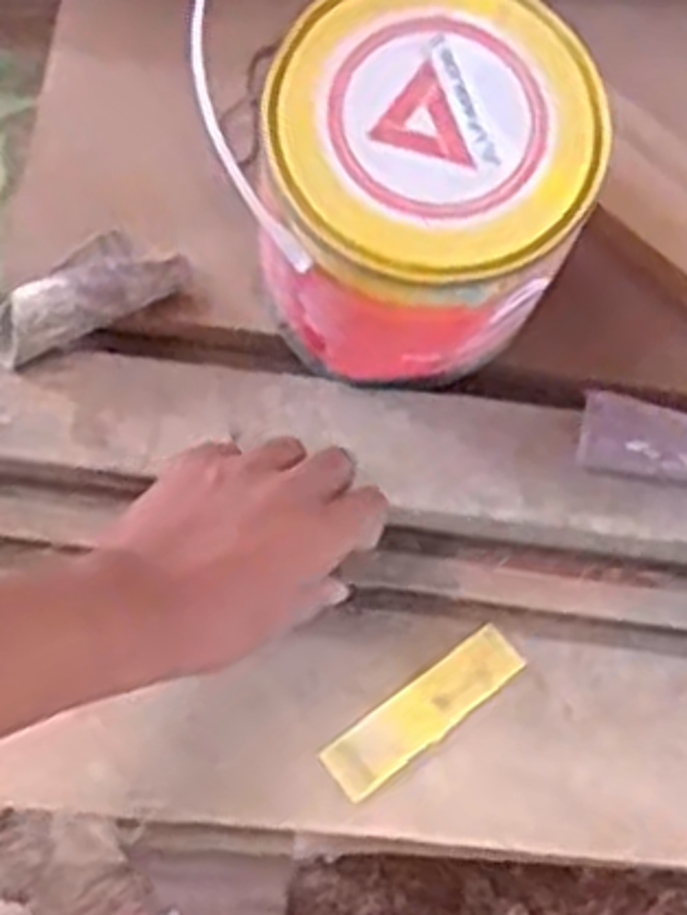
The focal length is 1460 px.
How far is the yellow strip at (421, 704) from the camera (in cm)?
72.6
